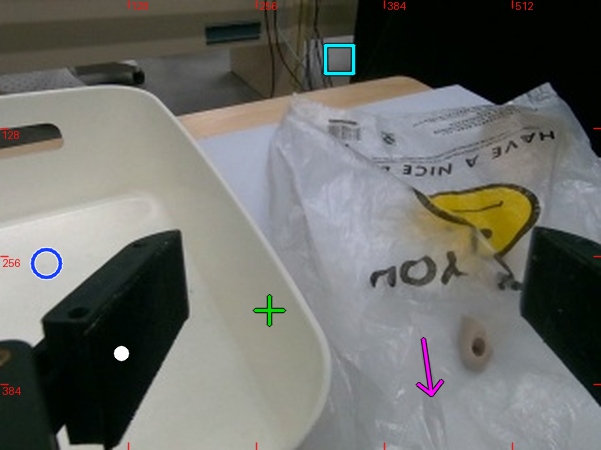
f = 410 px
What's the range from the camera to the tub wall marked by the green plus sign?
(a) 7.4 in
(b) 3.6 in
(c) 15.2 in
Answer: a
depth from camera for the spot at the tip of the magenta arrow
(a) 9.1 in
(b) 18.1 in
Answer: a
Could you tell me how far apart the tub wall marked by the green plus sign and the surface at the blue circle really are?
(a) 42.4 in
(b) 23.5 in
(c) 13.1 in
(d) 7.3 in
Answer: d
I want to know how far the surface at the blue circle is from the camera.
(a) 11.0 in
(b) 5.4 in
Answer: a
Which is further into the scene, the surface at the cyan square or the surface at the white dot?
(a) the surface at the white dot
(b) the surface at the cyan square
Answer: b
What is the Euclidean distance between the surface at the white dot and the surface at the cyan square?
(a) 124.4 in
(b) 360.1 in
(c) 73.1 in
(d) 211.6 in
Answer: c
